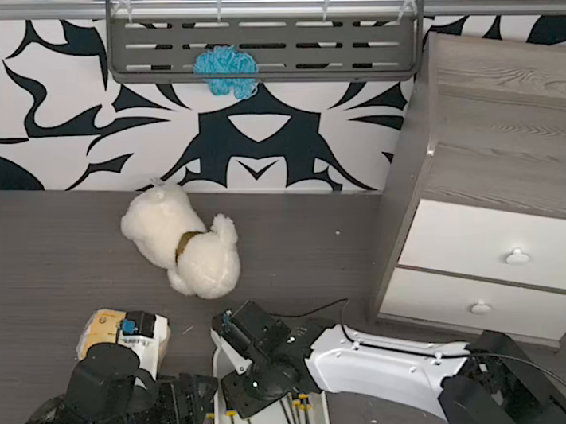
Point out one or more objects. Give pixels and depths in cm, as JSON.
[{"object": "white plush toy dog", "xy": [202, 261], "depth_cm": 101.7}, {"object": "grey wooden drawer cabinet", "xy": [524, 178], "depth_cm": 81.1}, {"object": "teal crumpled cloth", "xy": [231, 60], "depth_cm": 92.0}]
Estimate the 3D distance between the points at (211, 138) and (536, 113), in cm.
56.4
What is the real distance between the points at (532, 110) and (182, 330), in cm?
65.2
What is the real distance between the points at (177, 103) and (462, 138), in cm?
50.2
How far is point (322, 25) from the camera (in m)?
0.960
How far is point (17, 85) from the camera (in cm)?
107.0
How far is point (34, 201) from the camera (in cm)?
124.2
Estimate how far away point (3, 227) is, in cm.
118.0
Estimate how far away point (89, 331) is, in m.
0.977
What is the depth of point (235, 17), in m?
0.948
